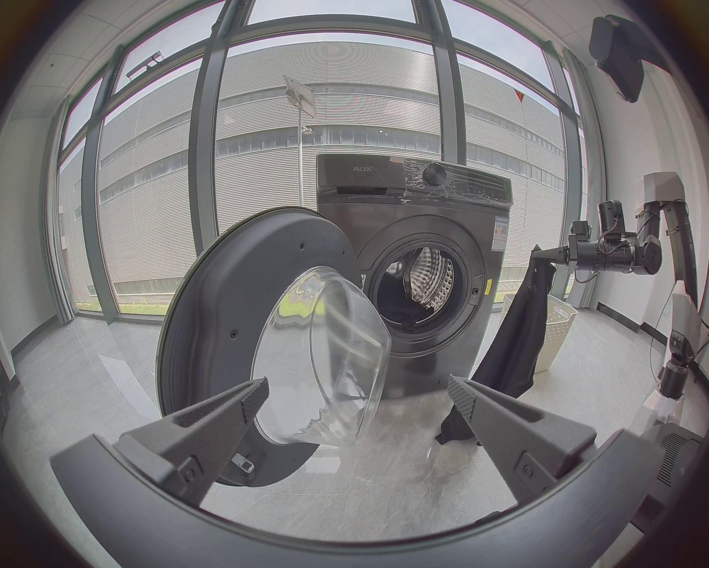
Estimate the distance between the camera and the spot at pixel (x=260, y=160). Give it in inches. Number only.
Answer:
37.2
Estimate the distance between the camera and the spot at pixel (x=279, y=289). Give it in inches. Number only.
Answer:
7.9
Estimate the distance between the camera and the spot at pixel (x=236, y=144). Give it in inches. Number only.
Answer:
34.7
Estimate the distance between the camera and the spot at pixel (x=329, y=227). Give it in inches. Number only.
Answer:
11.4
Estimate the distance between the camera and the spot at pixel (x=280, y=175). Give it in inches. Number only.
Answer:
38.3
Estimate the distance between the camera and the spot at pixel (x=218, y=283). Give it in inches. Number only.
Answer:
5.3
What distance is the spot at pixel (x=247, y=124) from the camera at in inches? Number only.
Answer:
33.5
